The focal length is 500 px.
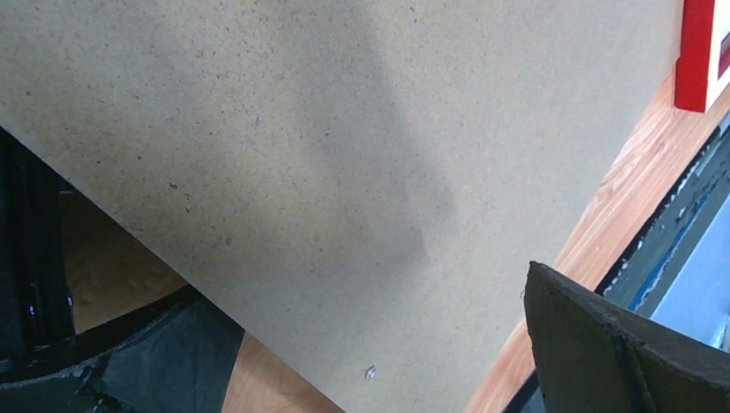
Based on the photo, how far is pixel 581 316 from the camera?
103mm

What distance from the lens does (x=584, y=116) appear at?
0.810 feet

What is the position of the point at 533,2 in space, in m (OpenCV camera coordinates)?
(0.061, -0.074, 0.179)

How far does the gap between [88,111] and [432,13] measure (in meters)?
0.094

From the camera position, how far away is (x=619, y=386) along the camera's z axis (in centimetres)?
8.6

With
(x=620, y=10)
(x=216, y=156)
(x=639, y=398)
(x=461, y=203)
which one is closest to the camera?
(x=639, y=398)

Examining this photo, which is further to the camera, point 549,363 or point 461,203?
point 461,203

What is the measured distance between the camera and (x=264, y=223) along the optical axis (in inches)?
4.68

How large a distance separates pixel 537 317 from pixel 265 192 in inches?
3.07

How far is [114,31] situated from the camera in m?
0.083

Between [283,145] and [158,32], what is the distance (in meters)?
0.036

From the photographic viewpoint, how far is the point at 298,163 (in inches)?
4.75

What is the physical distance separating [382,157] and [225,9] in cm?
6.1

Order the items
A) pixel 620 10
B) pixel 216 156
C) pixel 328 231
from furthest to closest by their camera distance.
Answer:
1. pixel 620 10
2. pixel 328 231
3. pixel 216 156

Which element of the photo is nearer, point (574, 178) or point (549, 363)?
point (549, 363)

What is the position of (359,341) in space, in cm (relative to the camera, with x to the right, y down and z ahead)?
(-0.2, 4.4, 16.2)

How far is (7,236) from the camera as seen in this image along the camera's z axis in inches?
3.09

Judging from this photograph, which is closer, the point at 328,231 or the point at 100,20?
the point at 100,20

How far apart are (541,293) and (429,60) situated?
0.073 m

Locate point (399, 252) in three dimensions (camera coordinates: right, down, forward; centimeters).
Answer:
(1.1, 1.5, 16.3)

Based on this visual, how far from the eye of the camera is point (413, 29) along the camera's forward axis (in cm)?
13.6

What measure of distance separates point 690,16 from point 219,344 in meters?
0.335

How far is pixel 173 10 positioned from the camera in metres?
0.089
